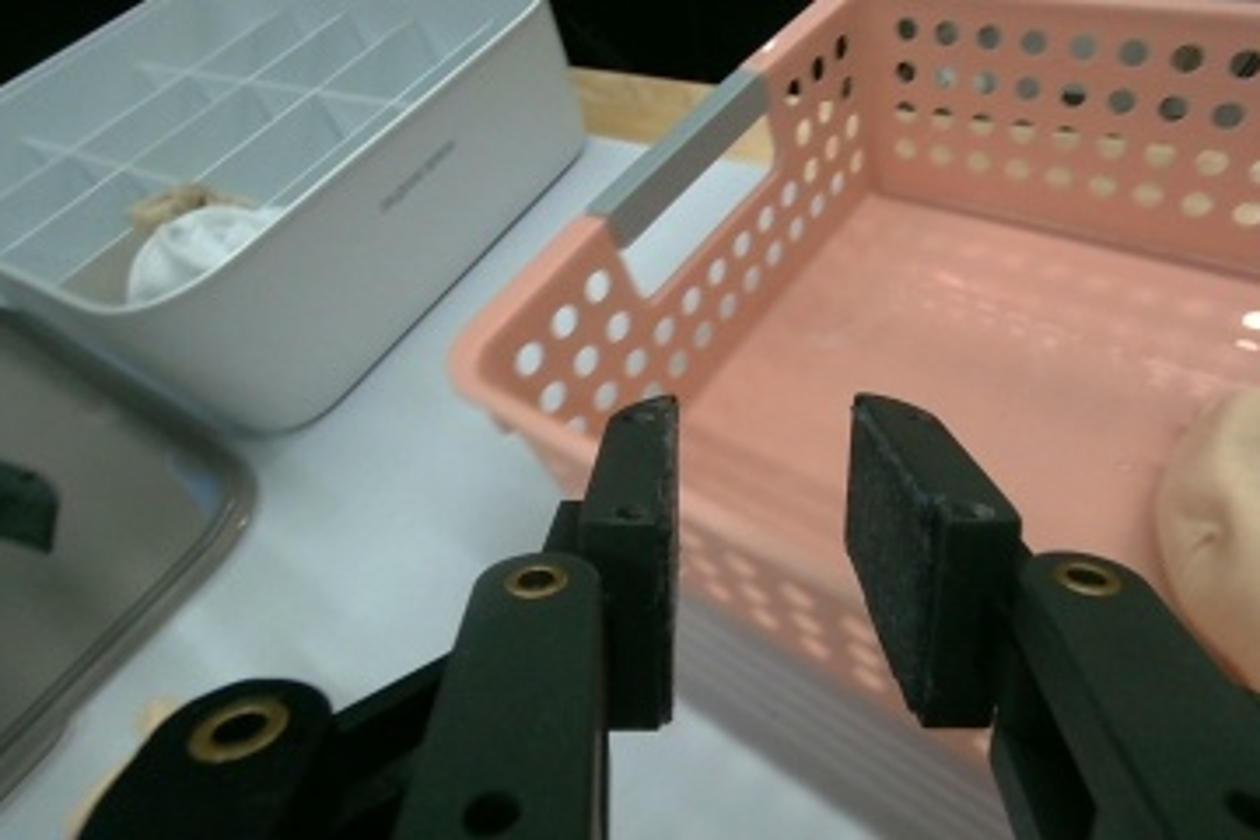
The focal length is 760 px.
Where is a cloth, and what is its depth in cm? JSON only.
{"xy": [194, 243], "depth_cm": 27.3}
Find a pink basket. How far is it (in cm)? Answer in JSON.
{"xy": [1090, 218], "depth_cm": 27.4}
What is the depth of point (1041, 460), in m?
0.23
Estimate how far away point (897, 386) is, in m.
0.26
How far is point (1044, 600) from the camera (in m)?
0.07
